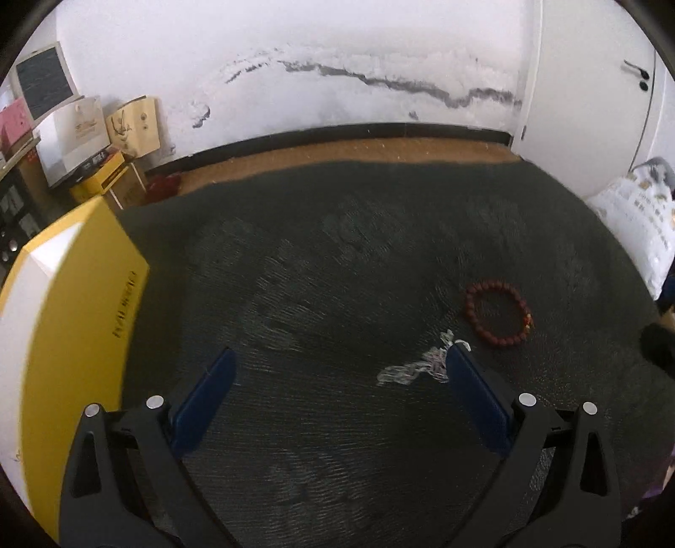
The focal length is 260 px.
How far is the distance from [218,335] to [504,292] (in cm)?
24.8

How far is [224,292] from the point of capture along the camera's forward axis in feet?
0.708

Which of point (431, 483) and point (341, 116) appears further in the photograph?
point (341, 116)

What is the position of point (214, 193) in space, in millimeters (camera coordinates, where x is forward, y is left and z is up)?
(323, 173, 113)

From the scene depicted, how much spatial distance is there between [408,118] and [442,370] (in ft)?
5.048

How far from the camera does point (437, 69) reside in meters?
1.048

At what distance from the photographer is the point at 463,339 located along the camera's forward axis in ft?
0.580

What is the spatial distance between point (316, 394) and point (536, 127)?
1.822 meters

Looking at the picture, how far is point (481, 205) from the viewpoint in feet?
0.907

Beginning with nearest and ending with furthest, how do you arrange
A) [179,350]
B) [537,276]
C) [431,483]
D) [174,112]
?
[431,483] → [179,350] → [537,276] → [174,112]

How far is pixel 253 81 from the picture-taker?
102.8 cm

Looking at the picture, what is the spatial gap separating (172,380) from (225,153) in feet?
4.947

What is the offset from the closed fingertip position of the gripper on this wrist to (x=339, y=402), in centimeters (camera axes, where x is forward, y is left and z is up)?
(2.6, -0.1, -5.0)

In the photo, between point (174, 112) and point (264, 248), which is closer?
point (264, 248)

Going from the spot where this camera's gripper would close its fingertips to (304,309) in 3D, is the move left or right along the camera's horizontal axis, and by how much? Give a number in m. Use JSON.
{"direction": "left", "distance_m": 0.026}

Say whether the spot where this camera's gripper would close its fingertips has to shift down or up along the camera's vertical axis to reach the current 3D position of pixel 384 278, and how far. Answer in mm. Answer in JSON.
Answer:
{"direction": "up", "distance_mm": 31}

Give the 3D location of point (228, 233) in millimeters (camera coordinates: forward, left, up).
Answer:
(265, 120, 44)

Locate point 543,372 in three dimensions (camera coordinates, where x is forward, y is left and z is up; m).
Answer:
(0.149, -0.165, -0.079)

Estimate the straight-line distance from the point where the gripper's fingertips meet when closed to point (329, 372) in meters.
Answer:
0.052

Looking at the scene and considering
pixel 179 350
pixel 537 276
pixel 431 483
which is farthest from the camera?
pixel 537 276

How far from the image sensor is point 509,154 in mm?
1326

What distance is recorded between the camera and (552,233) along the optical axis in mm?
244

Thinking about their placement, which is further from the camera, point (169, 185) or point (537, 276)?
point (169, 185)

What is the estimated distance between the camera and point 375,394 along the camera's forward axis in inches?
6.22

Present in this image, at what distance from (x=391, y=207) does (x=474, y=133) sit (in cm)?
160.9

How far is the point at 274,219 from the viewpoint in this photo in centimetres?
27.3

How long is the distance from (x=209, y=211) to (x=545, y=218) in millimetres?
444
